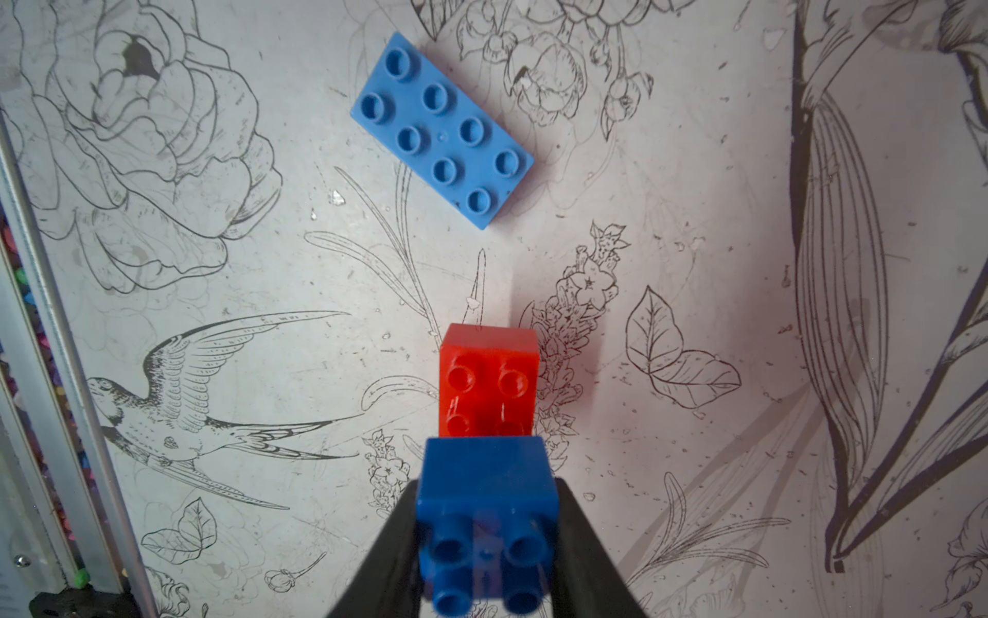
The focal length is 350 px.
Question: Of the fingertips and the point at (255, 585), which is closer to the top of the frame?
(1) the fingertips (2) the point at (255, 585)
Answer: (1)

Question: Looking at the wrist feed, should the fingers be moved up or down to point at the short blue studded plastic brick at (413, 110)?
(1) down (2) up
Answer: (2)

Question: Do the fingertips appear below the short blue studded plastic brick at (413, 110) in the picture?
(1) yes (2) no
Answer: (1)

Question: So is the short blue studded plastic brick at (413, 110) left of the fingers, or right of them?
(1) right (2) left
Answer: (2)

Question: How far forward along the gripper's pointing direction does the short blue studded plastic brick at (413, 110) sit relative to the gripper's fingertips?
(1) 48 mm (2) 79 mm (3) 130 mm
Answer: (2)

